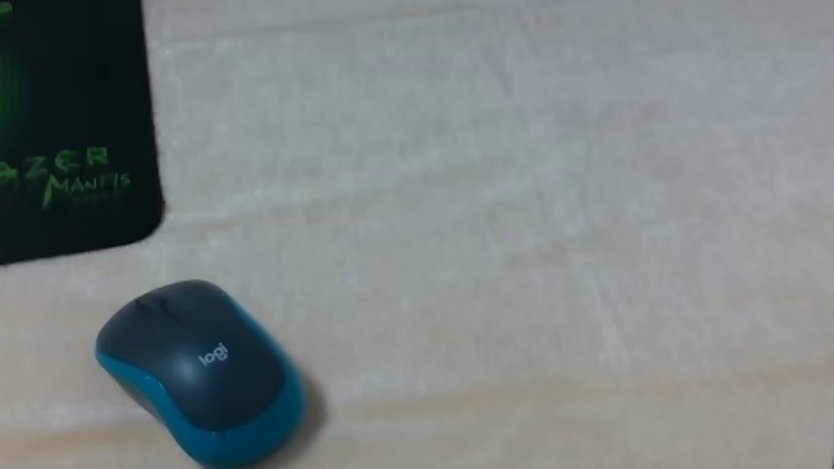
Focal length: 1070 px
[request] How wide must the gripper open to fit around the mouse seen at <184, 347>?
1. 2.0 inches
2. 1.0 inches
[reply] 1
